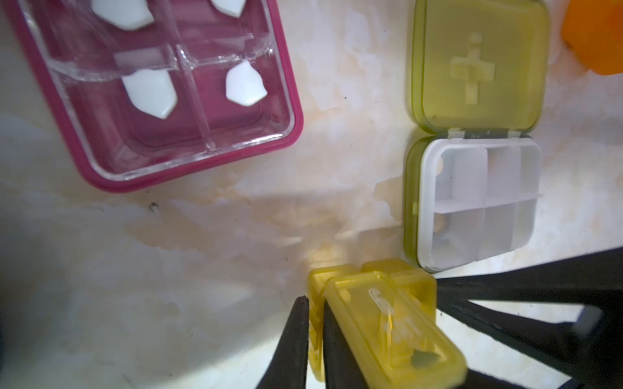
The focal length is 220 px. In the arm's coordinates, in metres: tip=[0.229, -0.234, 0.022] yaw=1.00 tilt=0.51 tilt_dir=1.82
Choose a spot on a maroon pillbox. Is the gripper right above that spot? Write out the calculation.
Maroon pillbox: at (234, 126)
Spot straight below the gripper: (304, 297)
Offset right in the picture ≈ -0.029 m
Offset up in the picture ≈ 0.073 m
Picture right, in the arm's axes = (cos(yaw), sin(yaw)) = (cos(1.00), sin(1.00)) = (0.540, 0.841)
Picture up, in the arm's axes = (-sin(yaw), cos(yaw)) = (-0.841, 0.540)
Move = offset right * picture right + offset up * picture up = -0.029 * (0.540, 0.841) + 0.073 * (-0.841, 0.540) = (-0.077, 0.015) m
New position = tip + move = (0.229, -0.234) + (-0.077, 0.015) = (0.152, -0.219) m
Distance to move = sqrt((-0.077)^2 + 0.015^2) = 0.078 m
Lined up (within 0.02 m)? 0.078 >= 0.02, so no
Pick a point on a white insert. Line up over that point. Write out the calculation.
White insert: at (479, 201)
Spot straight below the gripper: (304, 297)
Offset right in the picture ≈ 0.096 m
Offset up in the picture ≈ 0.041 m
Picture right, in the arm's axes = (cos(yaw), sin(yaw)) = (cos(1.00), sin(1.00)) = (0.540, 0.841)
Picture up, in the arm's axes = (-sin(yaw), cos(yaw)) = (-0.841, 0.540)
Move = offset right * picture right + offset up * picture up = 0.096 * (0.540, 0.841) + 0.041 * (-0.841, 0.540) = (0.017, 0.103) m
New position = tip + move = (0.229, -0.234) + (0.017, 0.103) = (0.246, -0.131) m
Distance to move = sqrt(0.017^2 + 0.103^2) = 0.104 m
Already lined up (within 0.02 m)? 0.104 >= 0.02, so no
